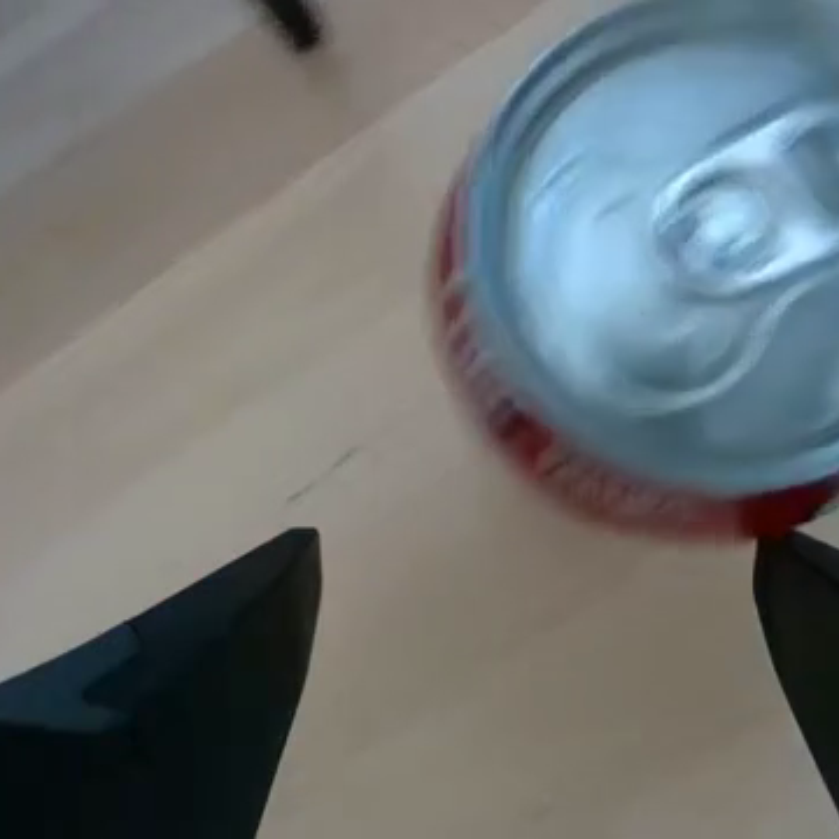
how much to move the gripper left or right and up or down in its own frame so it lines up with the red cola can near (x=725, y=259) Right: 25 millimeters; up: 42 millimeters
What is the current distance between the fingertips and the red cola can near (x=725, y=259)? Approximately 49 millimeters
